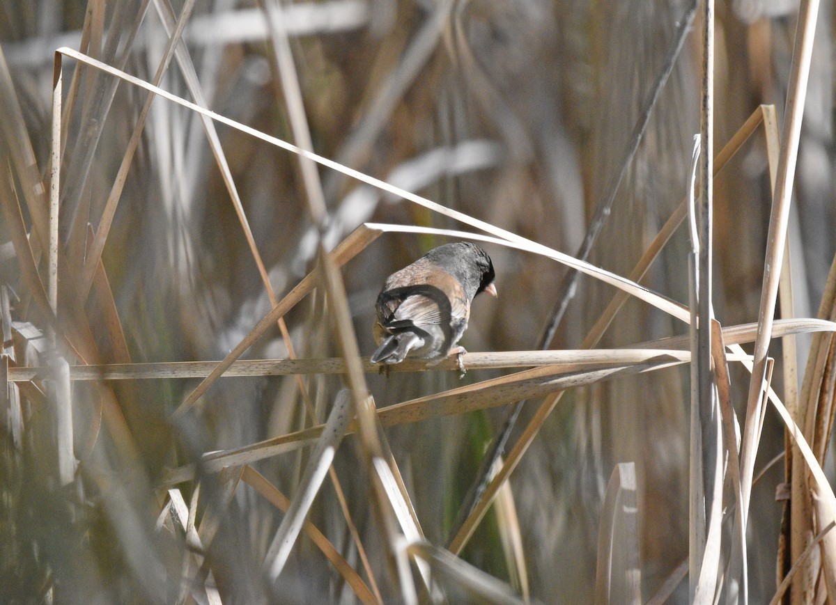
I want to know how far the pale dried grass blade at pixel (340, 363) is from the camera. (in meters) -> 0.592
